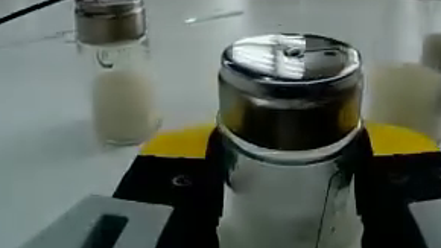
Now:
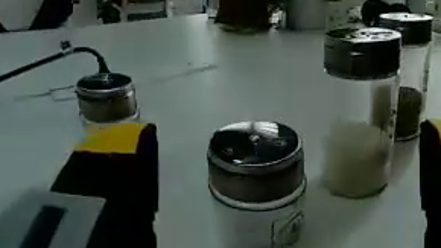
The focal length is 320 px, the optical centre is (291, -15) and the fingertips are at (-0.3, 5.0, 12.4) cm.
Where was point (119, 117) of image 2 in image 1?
[122, 38]
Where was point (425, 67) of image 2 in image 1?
out of view
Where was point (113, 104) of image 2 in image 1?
[115, 21]
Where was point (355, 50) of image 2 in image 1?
out of view
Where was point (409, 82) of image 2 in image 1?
out of view
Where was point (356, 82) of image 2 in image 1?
[416, 5]
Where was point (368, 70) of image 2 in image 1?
out of view
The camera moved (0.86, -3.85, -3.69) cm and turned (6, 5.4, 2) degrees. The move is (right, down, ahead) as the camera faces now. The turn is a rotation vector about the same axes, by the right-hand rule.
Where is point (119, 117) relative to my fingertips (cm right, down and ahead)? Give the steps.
Match in image 1: (122, 38)
Lens distortion: too large to triangulate
Depth by eye: about 17.6 cm
Right of the camera: about -11.4 cm
Down from the camera: about 8.7 cm
From the fingertips = (right, down, depth) - fingertips = (-11.4, 8.7, 17.6) - (-0.3, 5.0, 12.4) = (-11.1, 3.7, 5.2) cm
Would closing now pinch that exact spot? no
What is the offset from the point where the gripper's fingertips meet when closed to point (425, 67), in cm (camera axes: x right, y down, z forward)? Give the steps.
Match in image 1: out of view, so can't triangulate
Depth by eye: about 27.4 cm
Right of the camera: about 12.5 cm
Down from the camera: about 7.7 cm
From the fingertips = (right, down, depth) - fingertips = (12.5, 7.7, 27.4) - (-0.3, 5.0, 12.4) = (12.8, 2.7, 15.0) cm
Would closing now pinch that exact spot? no
